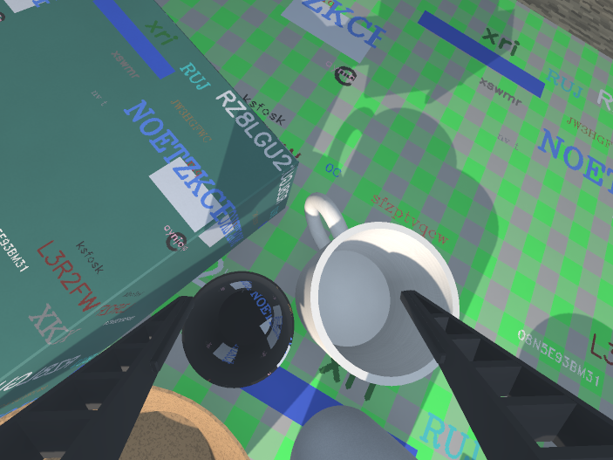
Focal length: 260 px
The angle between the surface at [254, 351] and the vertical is 10 deg.
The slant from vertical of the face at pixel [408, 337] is 1 deg.
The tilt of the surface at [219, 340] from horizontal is 80 deg.
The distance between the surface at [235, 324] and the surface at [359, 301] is 3.5 inches.
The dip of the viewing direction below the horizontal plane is 73 deg.
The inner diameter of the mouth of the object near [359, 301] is 2.8 inches.
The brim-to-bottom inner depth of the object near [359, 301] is 2.5 inches.
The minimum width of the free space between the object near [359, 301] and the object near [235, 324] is 0.3 inches.
